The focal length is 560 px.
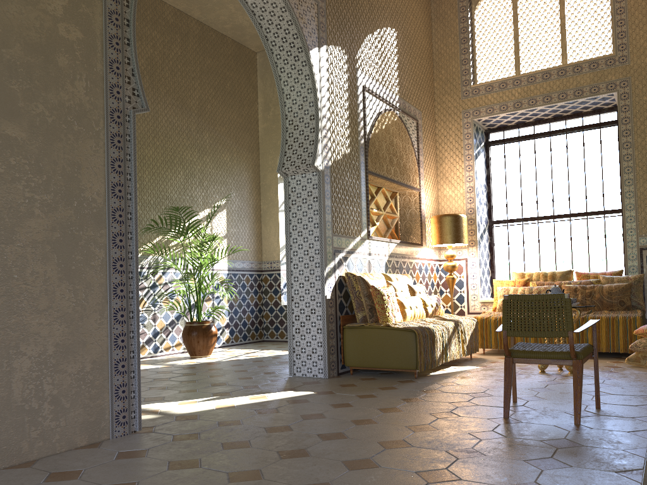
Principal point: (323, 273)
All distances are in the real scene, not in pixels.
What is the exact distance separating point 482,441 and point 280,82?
6.22m

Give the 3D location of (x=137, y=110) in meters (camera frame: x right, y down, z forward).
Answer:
(-1.82, -1.60, 5.48)

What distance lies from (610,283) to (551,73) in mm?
4437

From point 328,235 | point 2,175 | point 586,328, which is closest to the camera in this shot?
point 2,175

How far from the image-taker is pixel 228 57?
1447cm

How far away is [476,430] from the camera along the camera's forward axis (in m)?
5.03

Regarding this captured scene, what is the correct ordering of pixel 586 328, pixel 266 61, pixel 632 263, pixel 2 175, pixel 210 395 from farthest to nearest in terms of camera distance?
pixel 266 61
pixel 632 263
pixel 210 395
pixel 586 328
pixel 2 175

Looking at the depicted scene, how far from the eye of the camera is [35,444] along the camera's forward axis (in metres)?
4.52

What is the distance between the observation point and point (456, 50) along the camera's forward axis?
12465 mm

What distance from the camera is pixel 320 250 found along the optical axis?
27.4ft

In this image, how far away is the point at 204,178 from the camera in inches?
533

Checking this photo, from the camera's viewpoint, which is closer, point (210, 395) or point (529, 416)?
point (529, 416)

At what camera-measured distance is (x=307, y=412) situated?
603 centimetres

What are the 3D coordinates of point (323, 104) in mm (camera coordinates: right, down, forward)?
(5, -2591, 8562)

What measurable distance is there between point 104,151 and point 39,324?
169 cm

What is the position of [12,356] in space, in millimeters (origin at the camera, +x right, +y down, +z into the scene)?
(-2436, 650, 4389)

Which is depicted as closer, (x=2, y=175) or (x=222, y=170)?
(x=2, y=175)

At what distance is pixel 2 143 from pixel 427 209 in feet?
29.6

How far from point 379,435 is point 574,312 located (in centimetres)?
671

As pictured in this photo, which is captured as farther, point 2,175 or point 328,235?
point 328,235

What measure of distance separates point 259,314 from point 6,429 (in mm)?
10789

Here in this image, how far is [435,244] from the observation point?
37.9 ft

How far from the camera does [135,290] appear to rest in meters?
5.37
